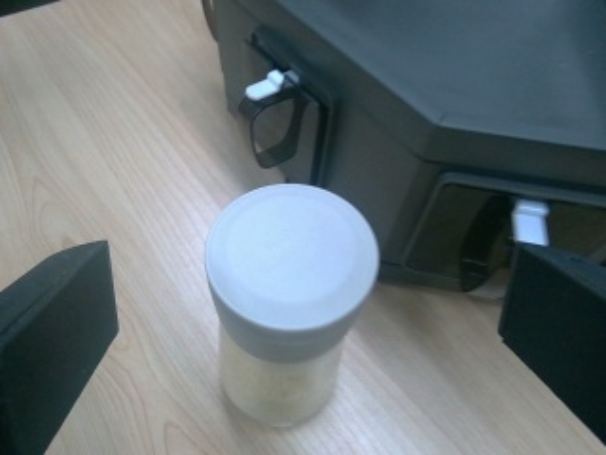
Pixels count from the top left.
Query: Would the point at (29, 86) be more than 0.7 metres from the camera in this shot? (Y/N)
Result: N
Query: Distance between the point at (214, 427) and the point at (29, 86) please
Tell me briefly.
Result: It comes to 0.483 metres.
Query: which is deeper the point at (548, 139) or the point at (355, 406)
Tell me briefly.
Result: That would be the point at (355, 406).
